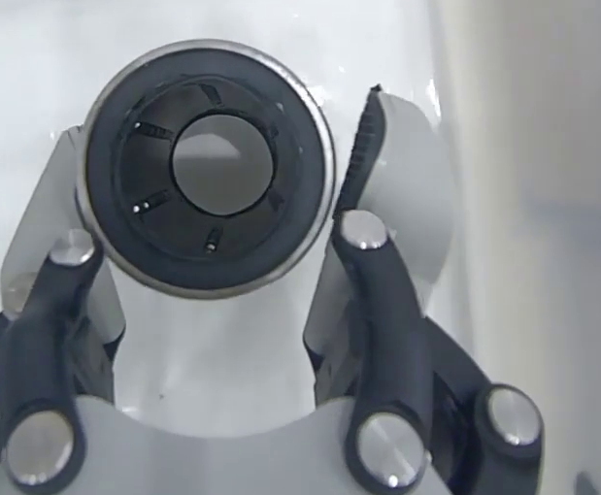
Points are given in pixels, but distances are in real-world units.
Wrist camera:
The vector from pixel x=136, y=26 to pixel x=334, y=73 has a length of 7.0 cm.
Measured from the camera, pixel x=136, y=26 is 14.2 cm away.
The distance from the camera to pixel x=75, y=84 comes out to 14.5 cm.
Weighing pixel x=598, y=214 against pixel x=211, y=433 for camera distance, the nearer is pixel x=598, y=214.
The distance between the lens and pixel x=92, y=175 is 9.0 cm.
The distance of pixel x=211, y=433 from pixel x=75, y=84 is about 13.0 cm.
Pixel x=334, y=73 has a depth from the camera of 15.2 cm.
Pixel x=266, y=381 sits 17.2 cm from the camera.
